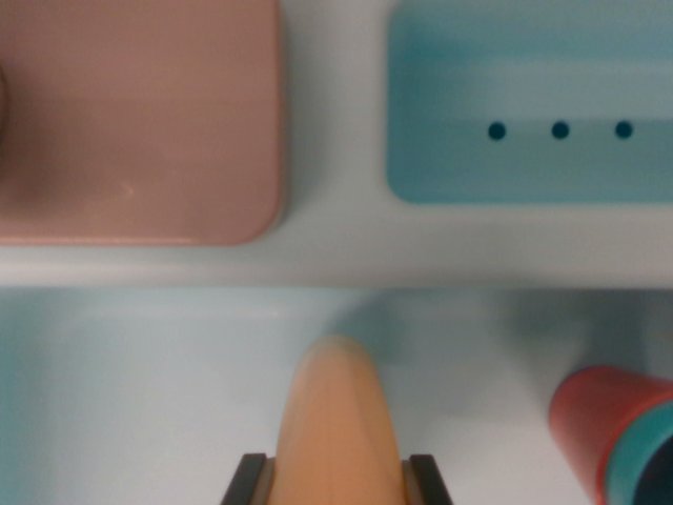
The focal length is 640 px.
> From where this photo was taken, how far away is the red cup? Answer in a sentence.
The distance between the lens and the red cup is 16 centimetres.
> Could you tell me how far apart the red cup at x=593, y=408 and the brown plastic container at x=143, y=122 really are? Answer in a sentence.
The segment joining the red cup at x=593, y=408 and the brown plastic container at x=143, y=122 has a length of 12 centimetres.
